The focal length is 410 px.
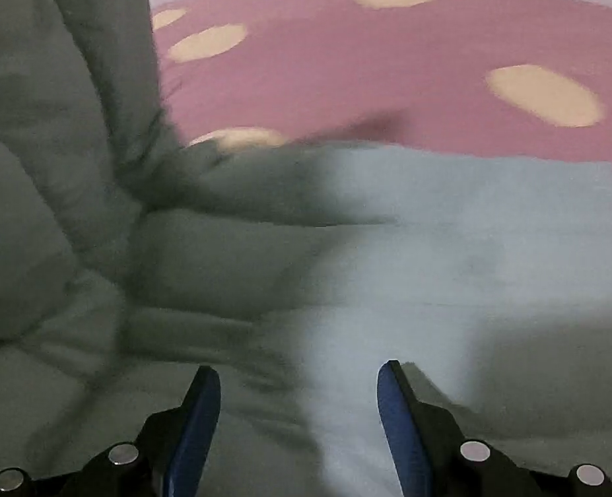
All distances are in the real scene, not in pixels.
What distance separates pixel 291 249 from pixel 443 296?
70 millimetres

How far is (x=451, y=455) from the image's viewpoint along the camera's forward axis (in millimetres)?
76

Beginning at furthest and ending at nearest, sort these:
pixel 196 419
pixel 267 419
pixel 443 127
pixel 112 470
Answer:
1. pixel 443 127
2. pixel 267 419
3. pixel 196 419
4. pixel 112 470

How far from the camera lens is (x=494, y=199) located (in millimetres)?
185

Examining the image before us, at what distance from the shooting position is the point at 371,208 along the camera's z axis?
198 mm

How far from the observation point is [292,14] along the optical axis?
44.6 centimetres

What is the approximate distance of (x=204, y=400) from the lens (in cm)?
10.2

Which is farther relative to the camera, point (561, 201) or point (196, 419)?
point (561, 201)

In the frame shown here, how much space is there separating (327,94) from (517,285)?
0.215 meters

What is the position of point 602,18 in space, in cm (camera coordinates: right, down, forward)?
(43.0, -34.7, 41.0)

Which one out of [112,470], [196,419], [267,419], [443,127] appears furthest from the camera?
[443,127]

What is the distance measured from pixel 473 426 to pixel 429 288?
0.062 m

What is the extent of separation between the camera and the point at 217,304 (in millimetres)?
175

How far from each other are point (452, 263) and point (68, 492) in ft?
0.539

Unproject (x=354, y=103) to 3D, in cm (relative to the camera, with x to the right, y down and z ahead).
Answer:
(3.6, -10.8, 29.2)

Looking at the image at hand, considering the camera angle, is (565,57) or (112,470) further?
(565,57)

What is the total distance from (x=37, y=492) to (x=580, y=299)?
19.7 cm

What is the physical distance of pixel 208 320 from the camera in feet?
0.572

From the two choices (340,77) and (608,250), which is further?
(340,77)

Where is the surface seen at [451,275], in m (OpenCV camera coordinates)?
(0.063, 0.011, 0.169)

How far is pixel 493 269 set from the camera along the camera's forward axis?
0.544ft

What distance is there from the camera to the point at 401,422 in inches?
3.78

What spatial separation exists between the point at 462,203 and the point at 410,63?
0.648ft
